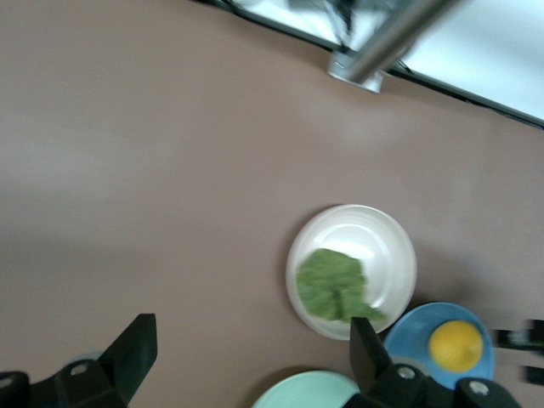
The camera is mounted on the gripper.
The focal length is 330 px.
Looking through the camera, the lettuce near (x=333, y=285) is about 48.0 centimetres away.
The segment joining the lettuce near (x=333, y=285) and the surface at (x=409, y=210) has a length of 17.6 centimetres.
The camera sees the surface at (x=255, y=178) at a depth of 48.1 centimetres.
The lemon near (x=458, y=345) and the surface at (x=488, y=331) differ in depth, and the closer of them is the lemon near (x=458, y=345).
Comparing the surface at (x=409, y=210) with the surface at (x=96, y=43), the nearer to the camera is the surface at (x=96, y=43).
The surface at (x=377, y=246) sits 50.5 centimetres from the camera.
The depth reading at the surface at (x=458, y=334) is 46.5 centimetres.
